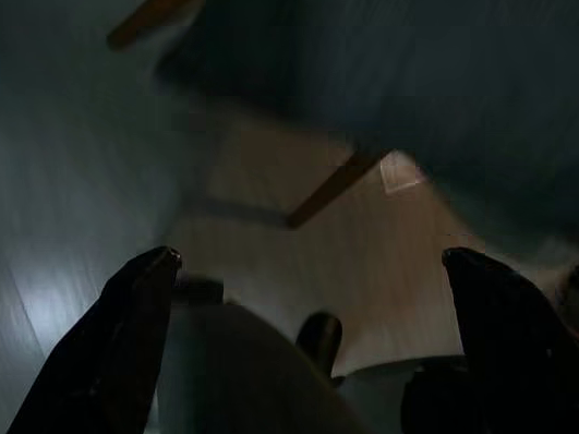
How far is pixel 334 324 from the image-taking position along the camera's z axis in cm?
64.8

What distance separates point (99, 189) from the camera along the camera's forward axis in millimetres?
521

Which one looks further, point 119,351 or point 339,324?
point 339,324

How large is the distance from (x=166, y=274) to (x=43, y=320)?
0.508 m

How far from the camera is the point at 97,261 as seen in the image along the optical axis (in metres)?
0.540

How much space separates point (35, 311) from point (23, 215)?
11.6 centimetres

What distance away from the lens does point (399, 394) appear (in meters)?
0.433

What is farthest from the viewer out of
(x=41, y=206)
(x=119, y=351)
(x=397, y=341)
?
(x=397, y=341)

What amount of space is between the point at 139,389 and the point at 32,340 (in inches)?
20.87

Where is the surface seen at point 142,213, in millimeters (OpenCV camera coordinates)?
(-183, -5, 548)

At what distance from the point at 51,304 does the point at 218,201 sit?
9.33 inches

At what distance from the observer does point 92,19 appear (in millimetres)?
507

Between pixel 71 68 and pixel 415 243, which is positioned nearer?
pixel 71 68

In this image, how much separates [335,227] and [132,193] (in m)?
0.280

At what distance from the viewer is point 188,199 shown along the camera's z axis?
22.44 inches

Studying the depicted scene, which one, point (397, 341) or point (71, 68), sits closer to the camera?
point (71, 68)

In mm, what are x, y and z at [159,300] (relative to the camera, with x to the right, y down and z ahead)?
(-29, 19, 100)

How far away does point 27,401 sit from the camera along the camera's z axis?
69 mm

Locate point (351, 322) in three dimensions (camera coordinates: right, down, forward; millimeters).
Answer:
(91, 155, 659)

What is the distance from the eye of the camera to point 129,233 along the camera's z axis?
1.779 feet

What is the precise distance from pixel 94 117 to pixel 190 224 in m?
0.172

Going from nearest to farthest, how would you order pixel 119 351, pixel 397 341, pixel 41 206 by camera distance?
pixel 119 351
pixel 41 206
pixel 397 341

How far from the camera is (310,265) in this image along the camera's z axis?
0.626m
